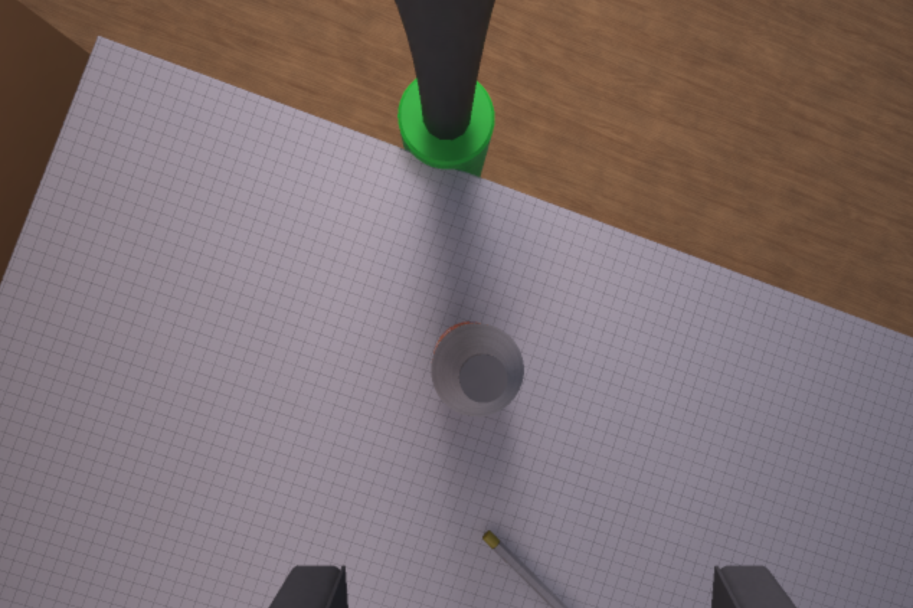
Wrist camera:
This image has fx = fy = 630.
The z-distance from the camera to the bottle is 389 mm.
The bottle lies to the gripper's left.
